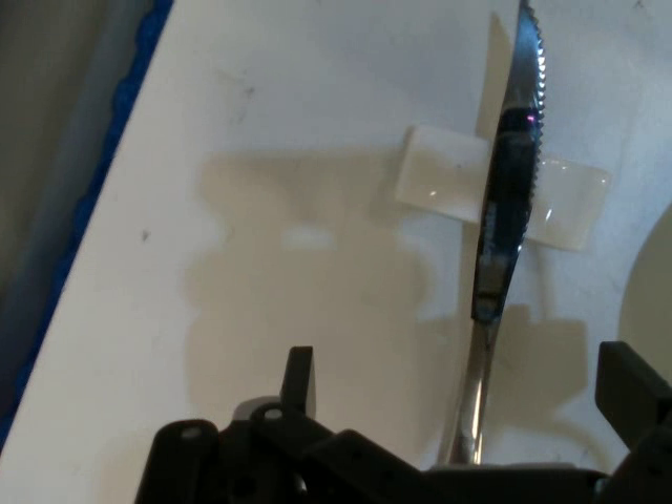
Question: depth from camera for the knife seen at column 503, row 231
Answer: 23.7 cm

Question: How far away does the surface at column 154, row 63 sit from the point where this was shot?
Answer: 27.7 cm

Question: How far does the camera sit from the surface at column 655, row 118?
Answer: 24.3 cm

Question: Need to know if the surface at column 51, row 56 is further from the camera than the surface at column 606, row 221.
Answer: yes

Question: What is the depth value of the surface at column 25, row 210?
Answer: 49.1 cm

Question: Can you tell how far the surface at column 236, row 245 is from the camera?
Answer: 27.7 cm

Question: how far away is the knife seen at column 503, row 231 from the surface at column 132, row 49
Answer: 37.9 cm

